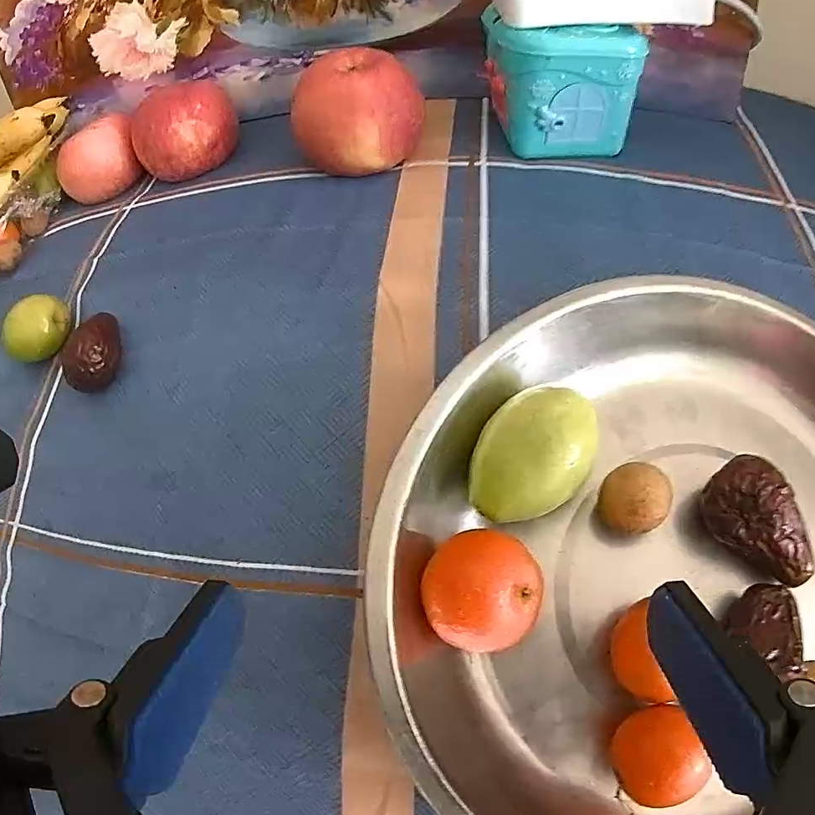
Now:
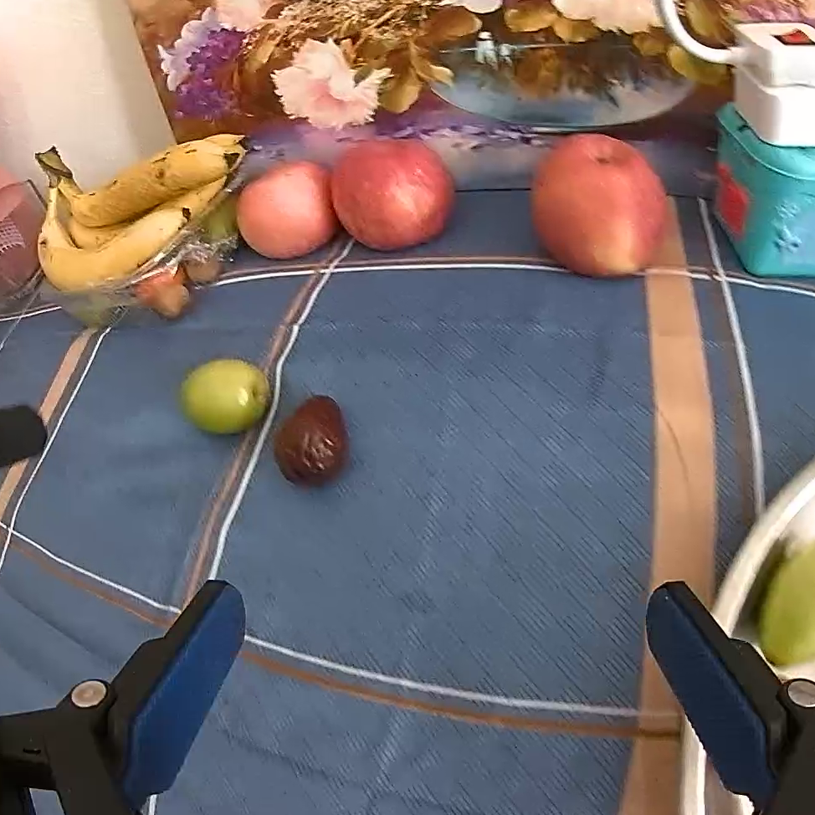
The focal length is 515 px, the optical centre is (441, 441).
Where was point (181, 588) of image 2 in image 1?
[4, 501]
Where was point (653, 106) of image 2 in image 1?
[427, 16]
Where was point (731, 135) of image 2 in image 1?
[489, 29]
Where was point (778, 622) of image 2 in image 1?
[482, 473]
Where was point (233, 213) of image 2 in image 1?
[54, 169]
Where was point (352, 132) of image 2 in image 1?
[157, 80]
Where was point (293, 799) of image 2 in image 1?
[81, 676]
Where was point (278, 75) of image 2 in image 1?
[93, 38]
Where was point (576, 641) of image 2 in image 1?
[292, 505]
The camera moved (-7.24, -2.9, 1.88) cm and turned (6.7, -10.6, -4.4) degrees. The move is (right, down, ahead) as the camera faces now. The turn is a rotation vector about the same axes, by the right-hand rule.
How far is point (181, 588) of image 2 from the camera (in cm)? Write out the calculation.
Match in image 1: (4, 501)
Lens distortion: too large to triangulate
Depth ≈ 21.4 cm
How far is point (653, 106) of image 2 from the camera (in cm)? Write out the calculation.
Match in image 1: (427, 16)
Lens distortion: too large to triangulate
Depth ≈ 24.5 cm
